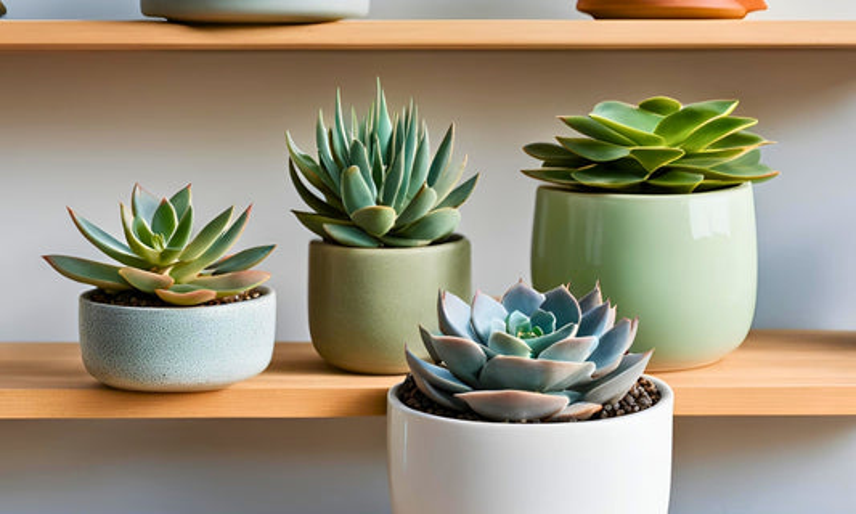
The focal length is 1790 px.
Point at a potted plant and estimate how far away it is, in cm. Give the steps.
Location: (378, 235)
Endpoints: (375, 373), (378, 84)
Size in the image = √((378 − 375)² + (373 − 84)²) = 289 px
Physical size ≈ 16.2 cm
Depth = focal length × physical size ÷ size in the image = 1790 × 16.2 ÷ 289 = 100.3 cm
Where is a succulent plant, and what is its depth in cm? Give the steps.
Location: (656, 148)
Endpoints: (527, 151), (768, 142)
Size in the image = √((768 − 527)² + (151 − 142)²) = 241 px
Physical size ≈ 13.6 cm
Depth = focal length × physical size ÷ size in the image = 1790 × 13.6 ÷ 241 = 101.0 cm
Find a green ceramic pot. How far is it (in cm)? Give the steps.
Location: (657, 264)
Endpoints: (535, 217), (754, 301)
Size in the image = √((754 − 535)² + (301 − 217)²) = 235 px
Physical size ≈ 13.1 cm
Depth = focal length × physical size ÷ size in the image = 1790 × 13.1 ÷ 235 = 99.8 cm
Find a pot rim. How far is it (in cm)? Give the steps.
Location: (542, 426)
Endpoints: (394, 407), (673, 400)
Size in the image = √((673 − 394)² + (407 − 400)²) = 279 px
Physical size ≈ 14.5 cm
Depth = focal length × physical size ÷ size in the image = 1790 × 14.5 ÷ 279 = 93.0 cm
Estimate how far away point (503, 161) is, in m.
1.13
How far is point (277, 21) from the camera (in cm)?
100.0
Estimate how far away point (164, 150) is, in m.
1.13
